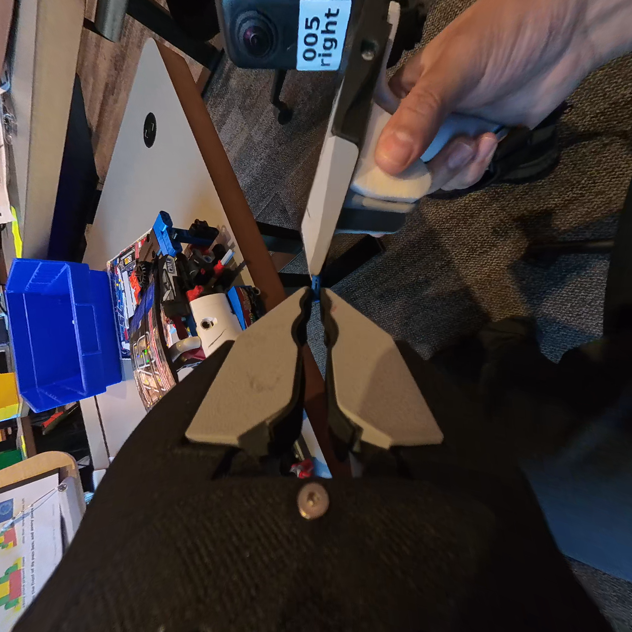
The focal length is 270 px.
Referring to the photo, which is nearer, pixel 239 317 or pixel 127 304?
pixel 239 317

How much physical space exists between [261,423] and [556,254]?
756 millimetres

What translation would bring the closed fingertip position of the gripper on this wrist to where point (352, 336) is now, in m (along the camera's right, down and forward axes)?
(0.014, 0.022, -0.055)

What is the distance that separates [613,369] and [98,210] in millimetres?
679

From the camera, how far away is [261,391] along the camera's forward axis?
0.250 ft

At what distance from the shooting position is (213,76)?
4.225 ft

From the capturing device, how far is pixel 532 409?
252 mm

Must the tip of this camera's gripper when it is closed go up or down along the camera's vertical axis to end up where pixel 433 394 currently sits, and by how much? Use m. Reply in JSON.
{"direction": "down", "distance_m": 0.037}

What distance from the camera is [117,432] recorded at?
19.41 inches

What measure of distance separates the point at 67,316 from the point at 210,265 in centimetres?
59.5

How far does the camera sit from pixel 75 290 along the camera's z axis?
1.296ft

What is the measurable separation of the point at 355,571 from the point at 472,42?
0.199 metres

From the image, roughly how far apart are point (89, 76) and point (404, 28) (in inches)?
132.86

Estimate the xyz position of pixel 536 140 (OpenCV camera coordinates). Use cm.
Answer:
(43.0, -34.1, 51.6)

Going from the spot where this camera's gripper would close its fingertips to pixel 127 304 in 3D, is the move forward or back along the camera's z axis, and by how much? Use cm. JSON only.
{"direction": "forward", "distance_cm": 24.2}

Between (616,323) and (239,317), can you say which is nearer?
(239,317)

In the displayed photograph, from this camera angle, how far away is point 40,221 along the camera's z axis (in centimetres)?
42.5

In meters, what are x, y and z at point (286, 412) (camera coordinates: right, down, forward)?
(-0.008, 0.026, 0.070)

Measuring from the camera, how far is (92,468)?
1.222 metres

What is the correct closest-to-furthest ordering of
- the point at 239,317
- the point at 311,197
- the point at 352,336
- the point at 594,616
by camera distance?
the point at 594,616
the point at 352,336
the point at 311,197
the point at 239,317

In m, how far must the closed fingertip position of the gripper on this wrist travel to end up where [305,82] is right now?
1.161

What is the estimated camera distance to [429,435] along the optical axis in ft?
0.213

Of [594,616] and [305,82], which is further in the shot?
[305,82]

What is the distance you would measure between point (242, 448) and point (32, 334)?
751 mm

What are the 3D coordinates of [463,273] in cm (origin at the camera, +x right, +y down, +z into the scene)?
(39.9, -11.6, 71.5)

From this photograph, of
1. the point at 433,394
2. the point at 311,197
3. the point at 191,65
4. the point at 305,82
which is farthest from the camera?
the point at 191,65

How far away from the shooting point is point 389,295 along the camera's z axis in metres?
0.853
